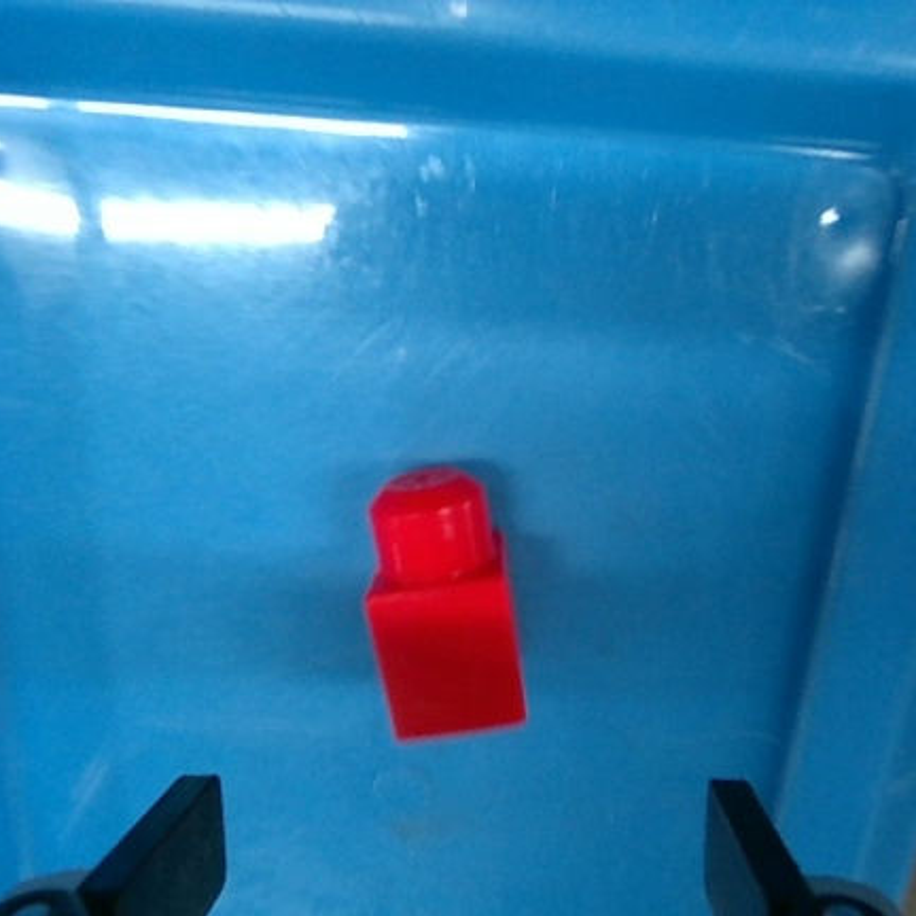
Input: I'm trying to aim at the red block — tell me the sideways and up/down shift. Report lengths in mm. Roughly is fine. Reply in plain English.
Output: The offset is 6 mm to the left and 31 mm up.
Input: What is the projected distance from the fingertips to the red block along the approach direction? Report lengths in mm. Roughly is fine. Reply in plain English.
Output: The red block: 25 mm.
